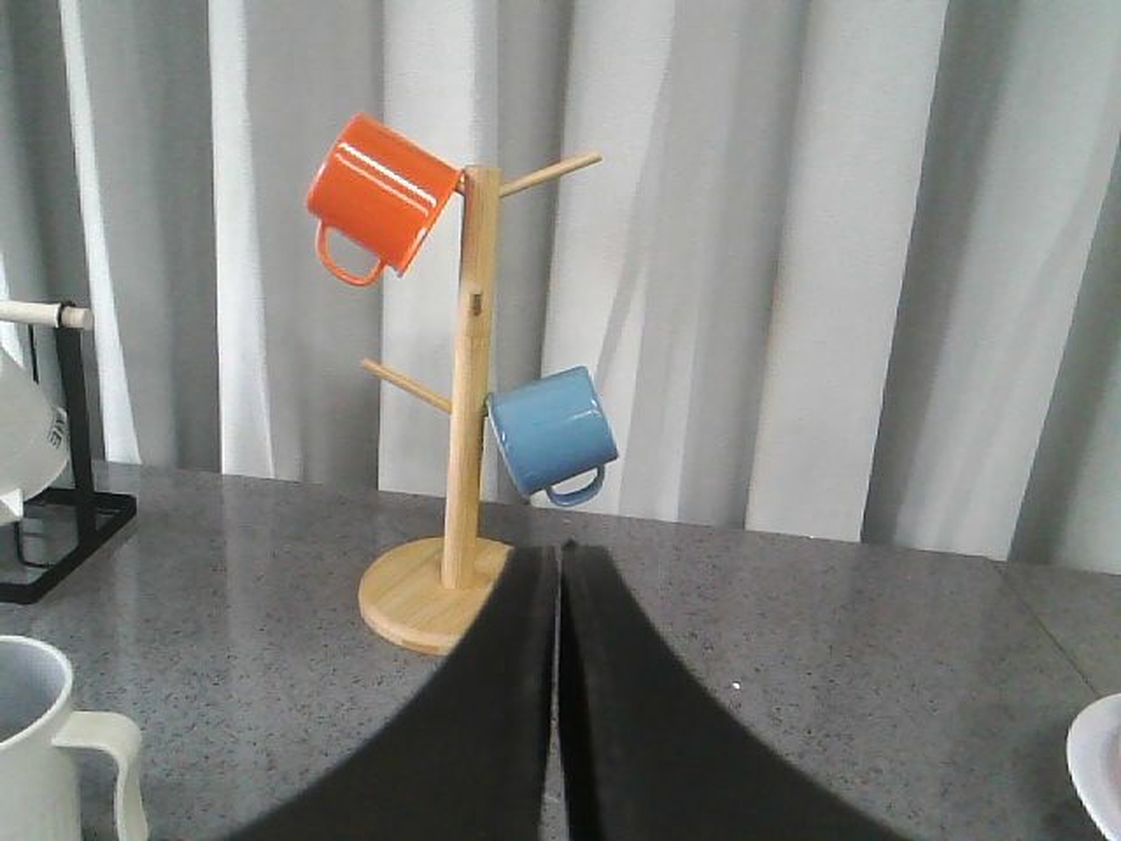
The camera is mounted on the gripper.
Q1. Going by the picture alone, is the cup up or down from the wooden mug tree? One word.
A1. Up.

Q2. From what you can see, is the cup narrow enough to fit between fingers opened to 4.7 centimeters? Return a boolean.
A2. False

